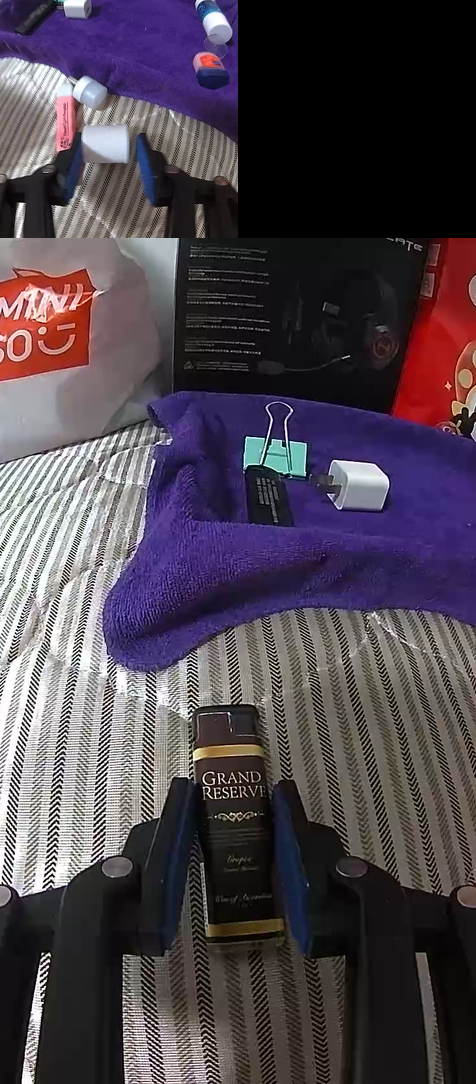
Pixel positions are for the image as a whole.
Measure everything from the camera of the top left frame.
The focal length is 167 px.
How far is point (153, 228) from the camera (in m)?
0.10
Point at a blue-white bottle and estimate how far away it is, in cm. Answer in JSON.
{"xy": [212, 17], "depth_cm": 16.4}
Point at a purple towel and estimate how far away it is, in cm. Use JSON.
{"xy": [134, 32], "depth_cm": 18.8}
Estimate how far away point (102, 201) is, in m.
0.11
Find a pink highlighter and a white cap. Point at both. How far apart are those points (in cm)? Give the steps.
Pink highlighter: pixel (65, 118), depth: about 13.0 cm
White cap: pixel (105, 147), depth: about 10.3 cm
Gap in the image plane: about 3.6 cm
Depth gap = 13.0 - 10.3 = 2.7 cm
Total distance = sqrt(gap in the image plane^2 + depth gap^2) = sqrt(3.6^2 + 2.7^2) = 4.5 cm
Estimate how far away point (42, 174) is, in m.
0.07
